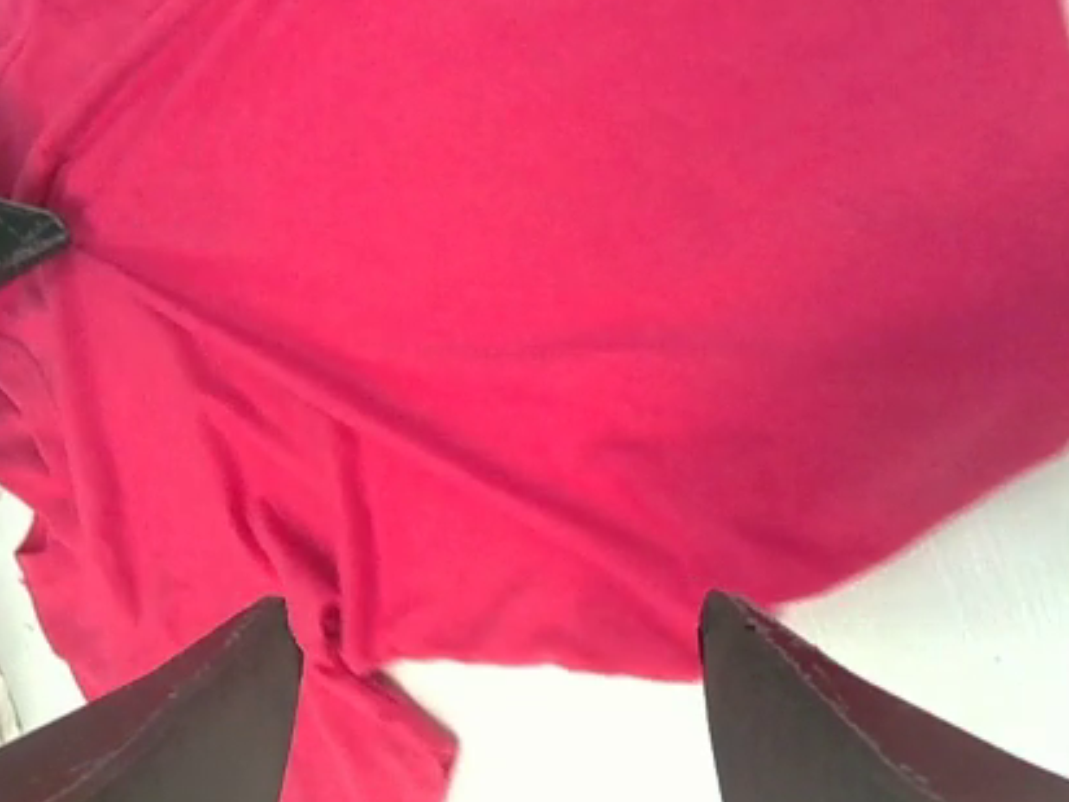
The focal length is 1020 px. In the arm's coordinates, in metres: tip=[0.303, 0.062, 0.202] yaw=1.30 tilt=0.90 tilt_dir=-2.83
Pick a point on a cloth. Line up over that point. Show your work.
Cloth: pixel (590, 242)
Where the gripper would land: (865, 461)
Error right in the picture ~ -0.095 m
Error up in the picture ~ 0.067 m
Picture right, in the arm's axes = (cos(yaw), sin(yaw)) = (cos(1.30), sin(1.30)) = (0.267, 0.964)
Picture up, in the arm's axes = (-sin(yaw), cos(yaw)) = (-0.964, 0.267)
Move = error right * picture right + error up * picture up = -0.095 * (0.267, 0.964) + 0.067 * (-0.964, 0.267) = (-0.090, -0.074) m
Target = tip + move = (0.303, 0.062) + (-0.090, -0.074) = (0.213, -0.012) m
Distance to move = sqrt((-0.090)**2 + (-0.074)**2) = 0.117 m
Lined up before the move (within 0.02 m)? 0.117 >= 0.02, so no
